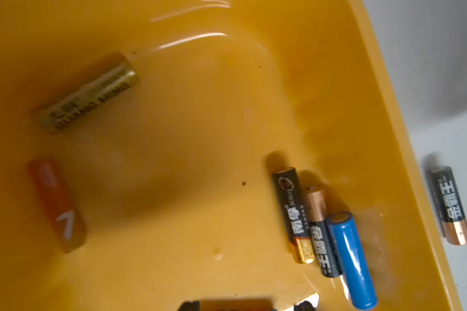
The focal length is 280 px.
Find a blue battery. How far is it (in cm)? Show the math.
Location: (341, 223)
Endpoints: (338, 213), (368, 309)
Span in the image = sqrt((368 - 338)**2 + (309 - 213)**2) = 101 px
Actual span ~ 5.1 cm
Distance = focal length * actual span / span in the image = 280 * 5.1 / 101 = 14.1 cm
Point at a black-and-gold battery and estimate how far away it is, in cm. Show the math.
Location: (440, 174)
Endpoints: (437, 167), (460, 244)
Span in the image = sqrt((460 - 437)**2 + (244 - 167)**2) = 80 px
Actual span ~ 5.1 cm
Distance = focal length * actual span / span in the image = 280 * 5.1 / 80 = 17.9 cm
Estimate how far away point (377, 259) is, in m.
0.15
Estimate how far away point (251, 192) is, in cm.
15.8
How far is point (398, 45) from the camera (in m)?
0.18
